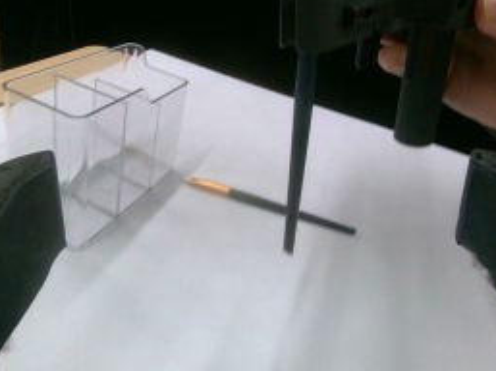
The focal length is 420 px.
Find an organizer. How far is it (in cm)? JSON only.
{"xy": [83, 126], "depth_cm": 23.0}
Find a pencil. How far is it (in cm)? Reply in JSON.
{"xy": [207, 184], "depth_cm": 35.6}
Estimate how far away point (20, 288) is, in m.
0.072
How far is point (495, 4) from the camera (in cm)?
17.5
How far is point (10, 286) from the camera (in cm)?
6.9
